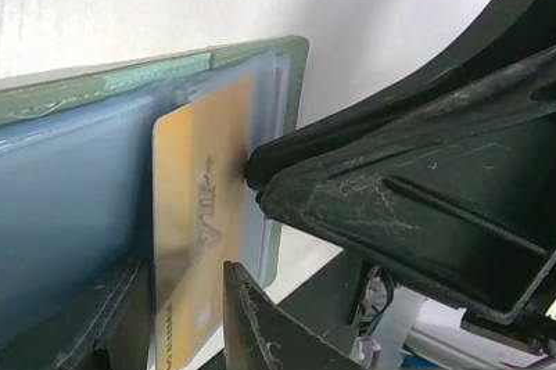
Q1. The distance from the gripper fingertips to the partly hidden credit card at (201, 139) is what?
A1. The gap is 35 mm.

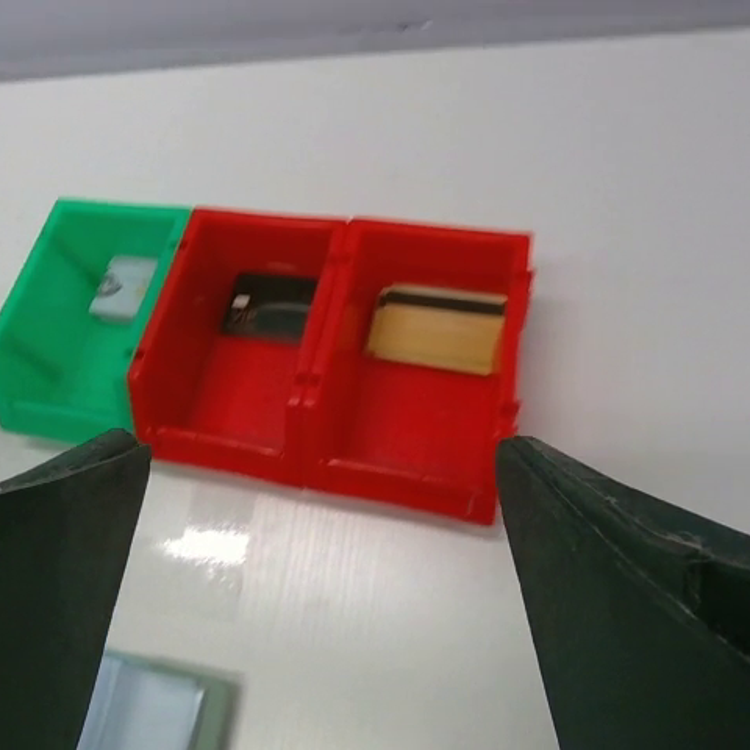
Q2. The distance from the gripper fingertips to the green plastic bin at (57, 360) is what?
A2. The gap is 397 mm.

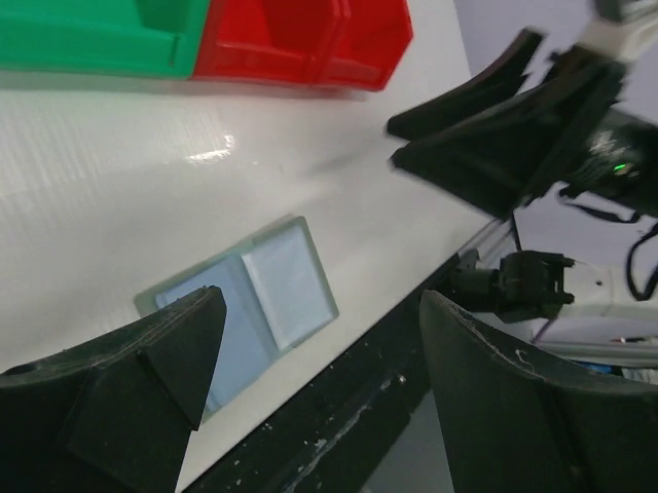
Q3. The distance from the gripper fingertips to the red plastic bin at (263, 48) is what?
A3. The gap is 226 mm.

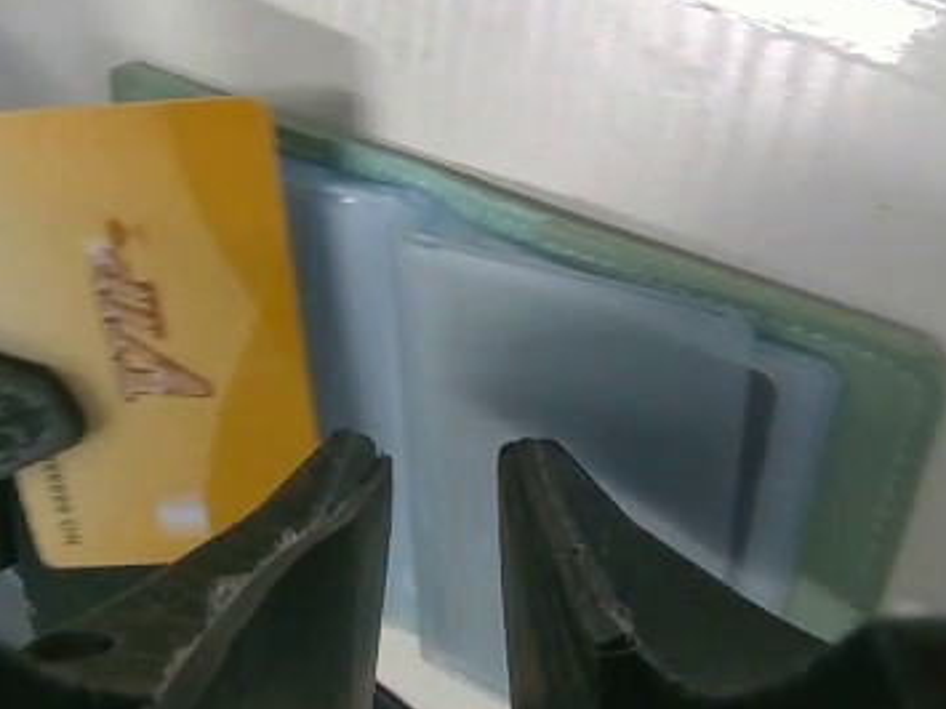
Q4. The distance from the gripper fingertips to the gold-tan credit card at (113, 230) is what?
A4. The gap is 63 mm.

